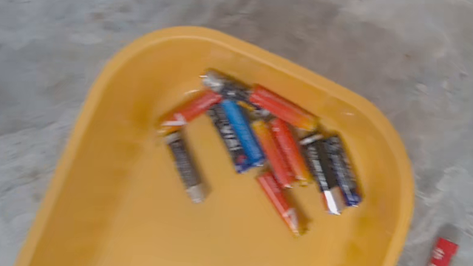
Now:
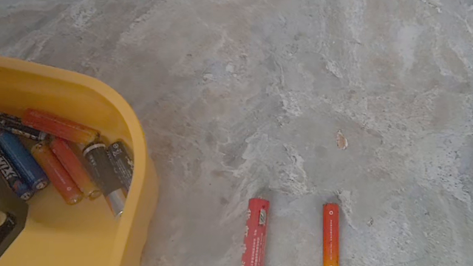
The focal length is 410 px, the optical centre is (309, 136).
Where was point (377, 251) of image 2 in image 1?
out of view
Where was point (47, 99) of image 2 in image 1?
[281, 89]
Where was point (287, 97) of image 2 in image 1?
out of view
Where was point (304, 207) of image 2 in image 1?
out of view
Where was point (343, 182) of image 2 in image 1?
out of view
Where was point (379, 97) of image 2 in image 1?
out of view
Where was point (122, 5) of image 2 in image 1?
out of view
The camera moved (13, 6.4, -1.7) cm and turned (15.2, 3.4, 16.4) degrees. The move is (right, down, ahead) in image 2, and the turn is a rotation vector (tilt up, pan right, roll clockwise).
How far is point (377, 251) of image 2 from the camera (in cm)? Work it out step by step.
Same point in image 1: out of view, so can't triangulate
Depth ≈ 26.5 cm
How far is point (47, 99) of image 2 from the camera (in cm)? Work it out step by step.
Same point in image 1: (281, 89)
Lens distortion: small
With the camera's turn undone = (281, 89) rotated by (-15.2, -3.4, -16.4) degrees = (260, 211)
Shift in x = 260 - 47 = 213 px
Pixels from centre = 260 - 309 = -49 px
Depth = (focal length × move right - pixels from centre × move ahead) / shift = (410 × 13 - (-49) × (-1.7)) / 213 = (5330 - 83.3) / 213 = 5246.7 / 213 = 24.6 cm
